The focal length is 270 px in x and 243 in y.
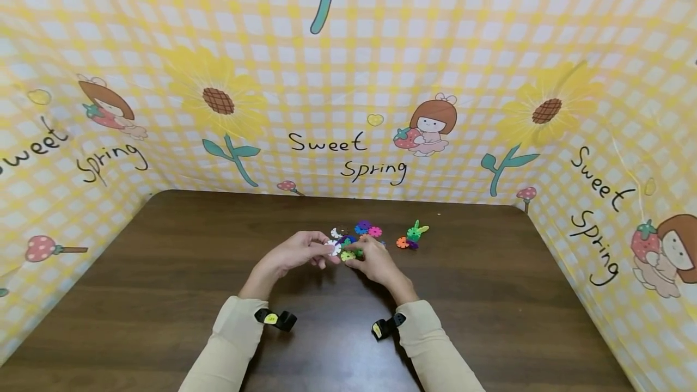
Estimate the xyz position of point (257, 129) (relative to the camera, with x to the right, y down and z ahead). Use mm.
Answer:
(-203, -148, 531)

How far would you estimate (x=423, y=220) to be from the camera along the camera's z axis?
2.266ft

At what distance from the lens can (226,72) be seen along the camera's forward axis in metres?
0.437

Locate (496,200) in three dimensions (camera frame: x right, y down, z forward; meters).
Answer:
(0.381, 0.014, 0.736)

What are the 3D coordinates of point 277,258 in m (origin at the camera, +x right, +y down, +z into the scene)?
(-0.132, 0.111, 0.425)

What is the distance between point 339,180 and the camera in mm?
667

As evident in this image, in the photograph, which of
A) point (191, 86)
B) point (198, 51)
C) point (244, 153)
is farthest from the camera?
point (244, 153)

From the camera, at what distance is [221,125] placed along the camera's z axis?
0.538m

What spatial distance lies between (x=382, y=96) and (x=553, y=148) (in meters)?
0.421

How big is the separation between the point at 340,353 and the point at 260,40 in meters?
0.560

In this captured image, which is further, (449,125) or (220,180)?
(220,180)

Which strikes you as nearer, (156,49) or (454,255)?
(156,49)

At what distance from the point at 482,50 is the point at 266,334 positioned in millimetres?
640

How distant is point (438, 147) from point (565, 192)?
0.305 meters

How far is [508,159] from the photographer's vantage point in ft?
2.031

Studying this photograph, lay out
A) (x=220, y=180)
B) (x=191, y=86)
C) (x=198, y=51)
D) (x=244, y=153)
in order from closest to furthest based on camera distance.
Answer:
(x=198, y=51) → (x=191, y=86) → (x=244, y=153) → (x=220, y=180)

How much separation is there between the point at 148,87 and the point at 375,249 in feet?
1.752

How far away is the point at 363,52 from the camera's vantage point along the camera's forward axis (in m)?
0.420

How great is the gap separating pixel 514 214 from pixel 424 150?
352mm

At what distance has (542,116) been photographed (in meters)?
0.531

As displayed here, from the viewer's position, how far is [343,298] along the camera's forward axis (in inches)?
20.47

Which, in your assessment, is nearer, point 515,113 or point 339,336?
point 339,336

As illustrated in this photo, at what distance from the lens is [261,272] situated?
1.343 feet
